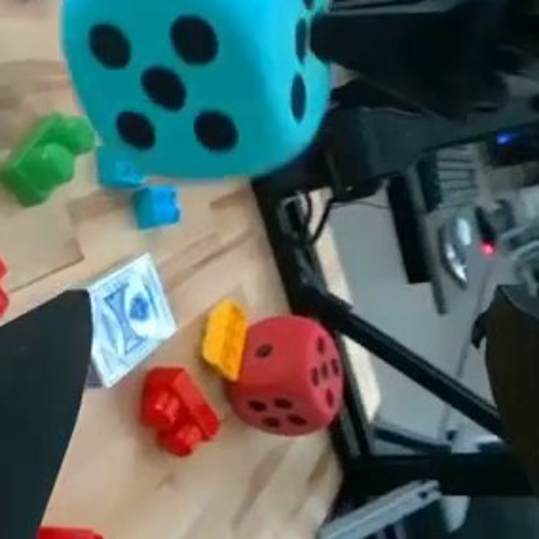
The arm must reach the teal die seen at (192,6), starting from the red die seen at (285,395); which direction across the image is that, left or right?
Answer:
left
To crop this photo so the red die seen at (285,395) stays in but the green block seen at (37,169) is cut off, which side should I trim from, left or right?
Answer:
left
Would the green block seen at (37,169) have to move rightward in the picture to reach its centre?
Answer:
yes
